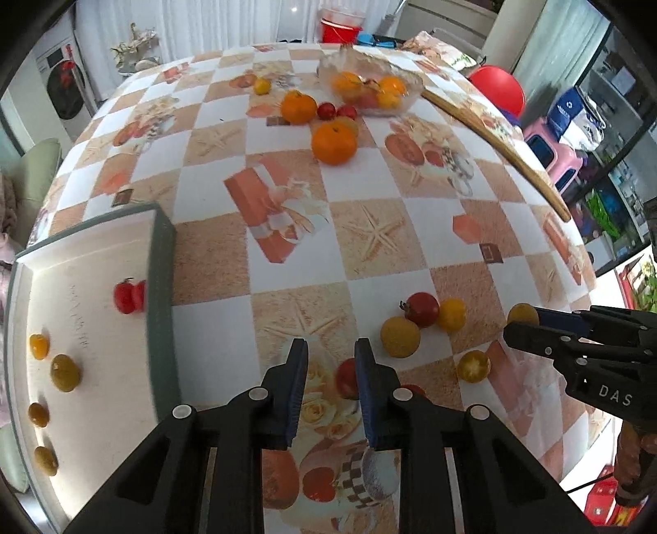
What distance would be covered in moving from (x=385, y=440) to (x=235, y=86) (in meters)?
0.392

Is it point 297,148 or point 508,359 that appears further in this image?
point 297,148

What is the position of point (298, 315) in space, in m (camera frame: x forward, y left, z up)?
(0.156, 0.020, -0.022)

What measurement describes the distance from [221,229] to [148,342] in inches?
3.87

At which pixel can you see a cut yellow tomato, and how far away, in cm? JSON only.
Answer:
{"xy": [473, 367], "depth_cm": 14.1}

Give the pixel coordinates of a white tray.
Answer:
[90,247]

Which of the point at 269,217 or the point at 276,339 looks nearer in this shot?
the point at 276,339

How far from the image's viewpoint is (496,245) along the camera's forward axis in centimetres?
20.2

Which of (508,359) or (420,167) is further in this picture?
(420,167)

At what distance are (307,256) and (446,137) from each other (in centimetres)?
24.2

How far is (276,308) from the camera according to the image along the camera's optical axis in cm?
15.6

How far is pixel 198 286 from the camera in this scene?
154mm

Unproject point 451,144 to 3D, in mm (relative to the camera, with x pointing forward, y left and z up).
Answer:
(250, -146, 165)

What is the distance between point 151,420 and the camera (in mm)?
114

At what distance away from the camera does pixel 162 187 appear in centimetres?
18.0

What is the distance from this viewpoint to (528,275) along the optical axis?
196mm

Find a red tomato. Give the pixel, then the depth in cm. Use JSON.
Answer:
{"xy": [128, 296], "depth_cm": 12.6}

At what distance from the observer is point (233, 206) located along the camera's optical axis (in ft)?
0.589

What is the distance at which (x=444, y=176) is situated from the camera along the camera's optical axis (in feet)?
0.734

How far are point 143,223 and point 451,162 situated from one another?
299 mm
